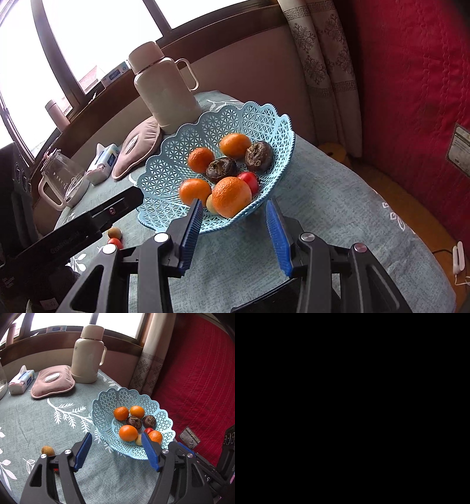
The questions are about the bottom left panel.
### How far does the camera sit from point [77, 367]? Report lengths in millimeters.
approximately 304 millimeters

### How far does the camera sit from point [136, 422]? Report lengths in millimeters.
approximately 223 millimeters

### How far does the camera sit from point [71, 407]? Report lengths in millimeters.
approximately 232 millimeters

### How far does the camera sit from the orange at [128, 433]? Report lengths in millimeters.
approximately 185 millimeters

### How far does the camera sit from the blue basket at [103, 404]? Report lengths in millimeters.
approximately 232 millimeters

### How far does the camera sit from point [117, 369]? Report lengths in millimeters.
approximately 766 millimeters

